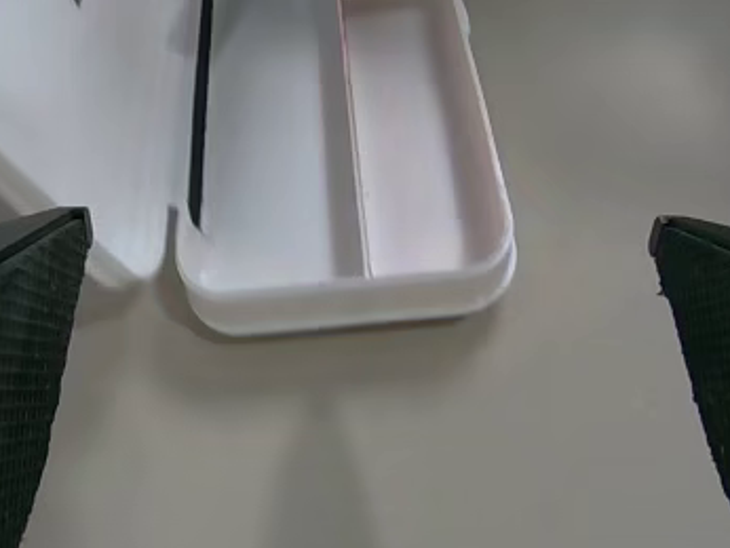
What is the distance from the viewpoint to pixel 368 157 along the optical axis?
242 millimetres

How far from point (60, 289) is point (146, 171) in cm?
12.3

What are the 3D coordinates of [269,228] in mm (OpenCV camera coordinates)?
(-26, -13, 225)

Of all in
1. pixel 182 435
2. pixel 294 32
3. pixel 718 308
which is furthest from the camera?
pixel 294 32

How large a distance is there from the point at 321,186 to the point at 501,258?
6.1 cm

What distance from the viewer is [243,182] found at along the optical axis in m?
0.23

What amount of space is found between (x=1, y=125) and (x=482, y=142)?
123 millimetres

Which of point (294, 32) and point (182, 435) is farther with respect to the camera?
point (294, 32)

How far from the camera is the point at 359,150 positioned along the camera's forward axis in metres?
0.24

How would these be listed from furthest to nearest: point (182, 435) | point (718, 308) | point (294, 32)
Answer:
point (294, 32)
point (182, 435)
point (718, 308)

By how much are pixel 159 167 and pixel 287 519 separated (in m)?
0.09

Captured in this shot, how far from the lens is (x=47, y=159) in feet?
0.55

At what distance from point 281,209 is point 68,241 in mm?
134

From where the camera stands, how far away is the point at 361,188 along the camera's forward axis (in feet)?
0.77

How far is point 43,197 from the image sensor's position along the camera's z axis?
0.16 meters

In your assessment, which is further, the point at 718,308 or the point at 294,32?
the point at 294,32

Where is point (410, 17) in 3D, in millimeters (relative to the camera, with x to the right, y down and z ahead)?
(15, -87, 276)

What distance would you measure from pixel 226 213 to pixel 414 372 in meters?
0.07

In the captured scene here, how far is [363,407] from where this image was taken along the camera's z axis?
20.1 cm

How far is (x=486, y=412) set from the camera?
19.7cm

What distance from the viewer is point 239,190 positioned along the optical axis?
233 mm

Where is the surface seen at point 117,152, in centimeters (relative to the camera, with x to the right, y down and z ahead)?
(-6.0, -2.9, 19.7)
